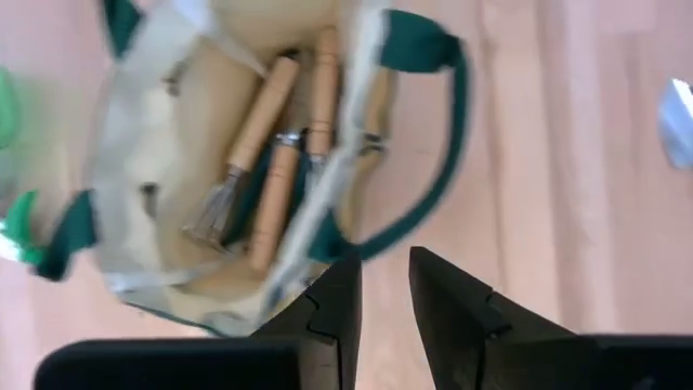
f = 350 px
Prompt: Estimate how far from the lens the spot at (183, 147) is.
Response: About 20.3 centimetres.

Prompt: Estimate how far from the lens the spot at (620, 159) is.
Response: About 28.8 centimetres.

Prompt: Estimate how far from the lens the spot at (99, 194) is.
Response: About 16.8 centimetres.

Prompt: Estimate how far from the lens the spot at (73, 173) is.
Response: About 31.6 centimetres.

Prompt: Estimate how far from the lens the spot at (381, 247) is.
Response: About 19.9 centimetres.

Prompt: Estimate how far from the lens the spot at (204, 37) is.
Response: About 18.6 centimetres.

